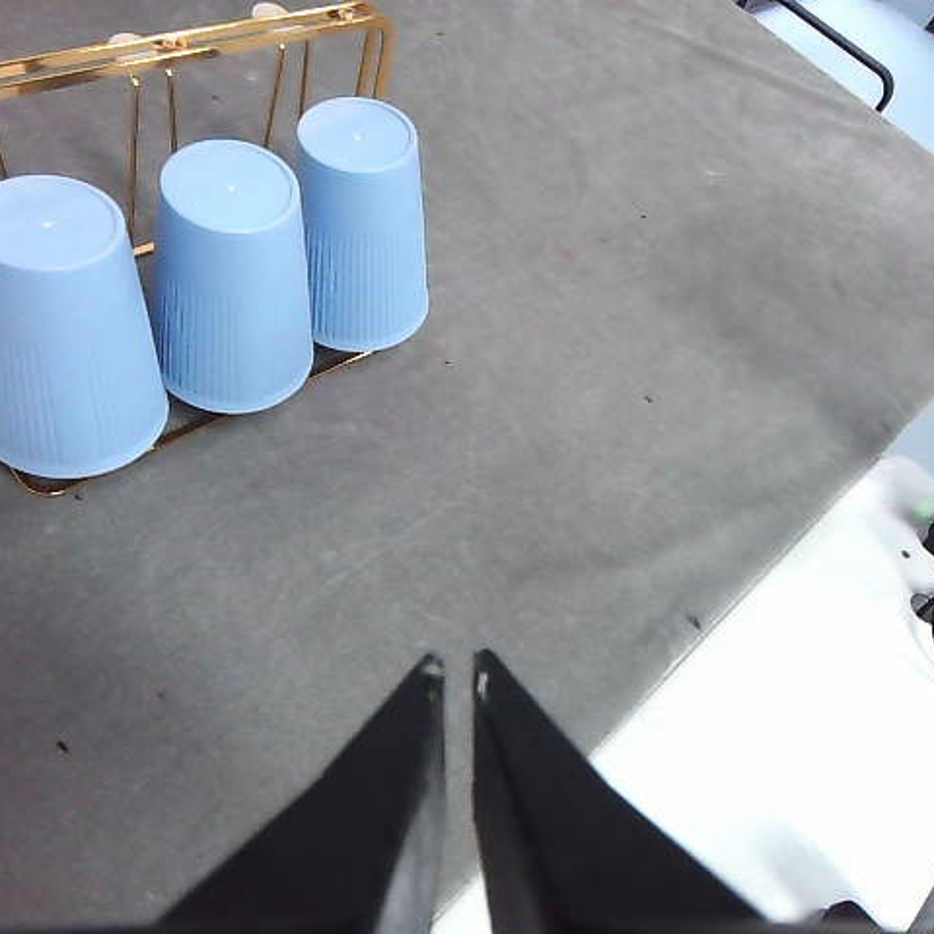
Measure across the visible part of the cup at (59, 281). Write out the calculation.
True span ≈ 12.5 cm
Endpoints: (51, 175), (75, 476)
Span in the image = √((75 - 51)² + (476 - 175)²) = 302 px
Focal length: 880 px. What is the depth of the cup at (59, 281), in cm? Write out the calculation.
Depth = focal length × true span / span in the image = 880 × 12.5 / 302 = 36.4 cm
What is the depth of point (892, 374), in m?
0.669
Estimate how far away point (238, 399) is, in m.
0.430
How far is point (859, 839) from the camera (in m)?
0.442
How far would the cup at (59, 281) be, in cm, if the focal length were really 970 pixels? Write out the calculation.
Depth = focal length × true span / span in the image = 970 × 12.5 / 302 = 40.1 cm
